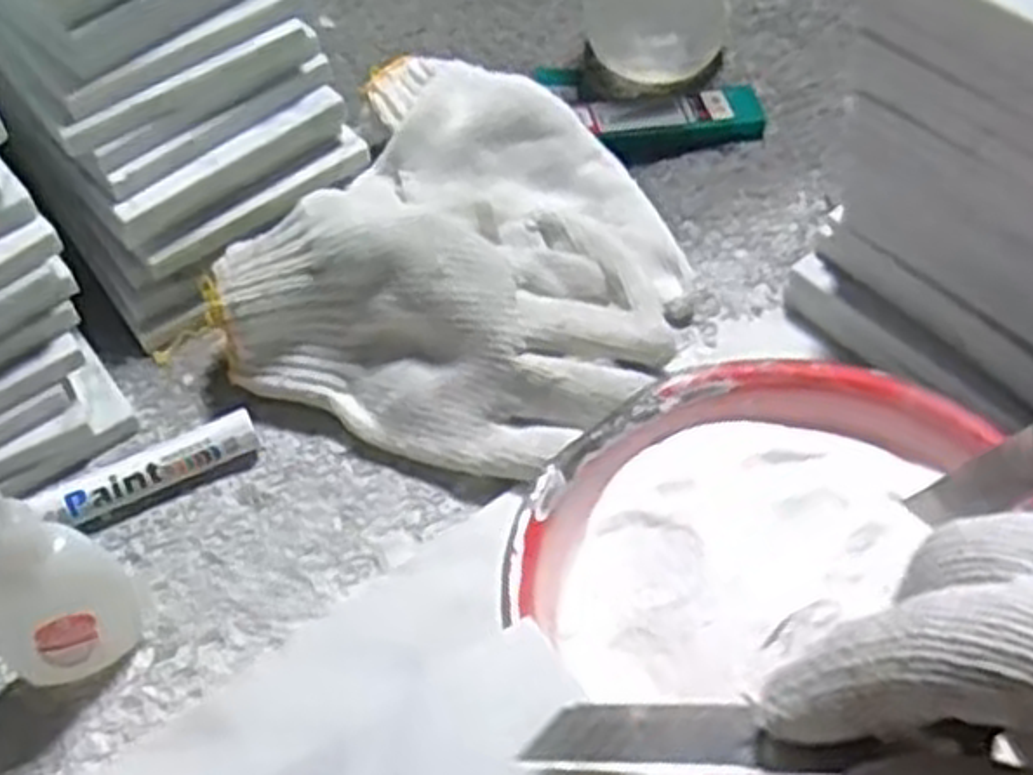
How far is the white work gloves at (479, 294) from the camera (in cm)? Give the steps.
Edge pixels: (248, 390), (566, 104)
Physical size ≈ 16.3 cm
Size in the image = √((566 − 248)² + (390 − 104)²) = 428 px
Focal length ≈ 1250 px
Depth = focal length × physical size ÷ size in the image = 1250 × 16.3 ÷ 428 = 47.6 cm
